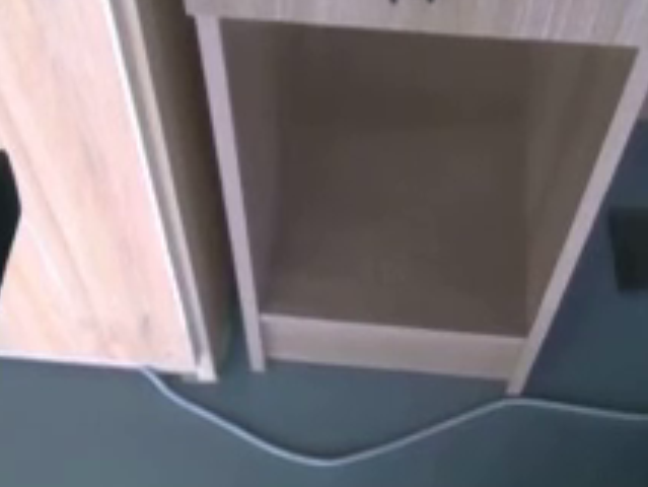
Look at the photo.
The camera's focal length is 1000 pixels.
Let me know whether the point at (187,485) is farther from the camera than 60in. Answer yes or no.
no
I need to know if the point at (433,159) is closer than 30in to the camera. Answer yes or no.
no
I'd like to know the distance between the point at (479,448) and the open cubby at (418,205). Give it in inches. A rough figure will do. Number only.
10
